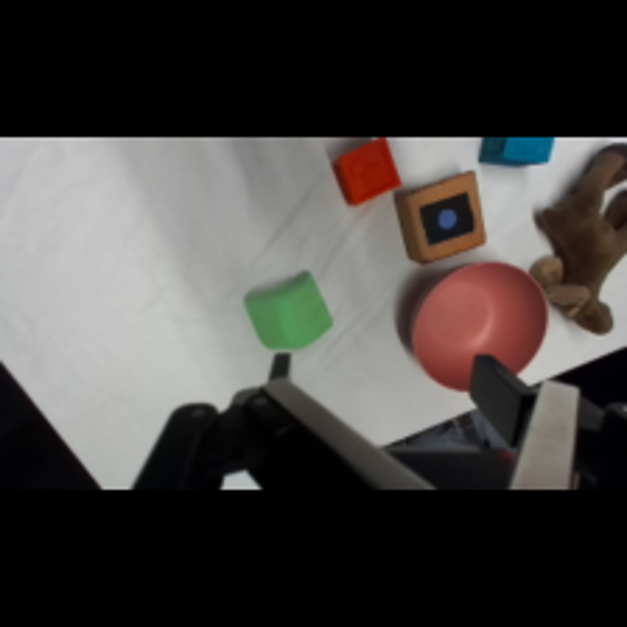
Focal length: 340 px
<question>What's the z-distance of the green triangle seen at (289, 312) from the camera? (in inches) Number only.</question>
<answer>16.6</answer>
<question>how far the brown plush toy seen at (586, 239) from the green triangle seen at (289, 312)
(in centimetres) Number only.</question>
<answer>38.0</answer>
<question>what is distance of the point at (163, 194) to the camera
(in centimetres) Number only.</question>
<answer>40.9</answer>
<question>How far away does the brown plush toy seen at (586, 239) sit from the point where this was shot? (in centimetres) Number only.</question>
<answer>42.1</answer>
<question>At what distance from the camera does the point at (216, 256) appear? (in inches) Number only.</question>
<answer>17.2</answer>
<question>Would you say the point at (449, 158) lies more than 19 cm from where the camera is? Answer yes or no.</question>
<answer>Yes.</answer>
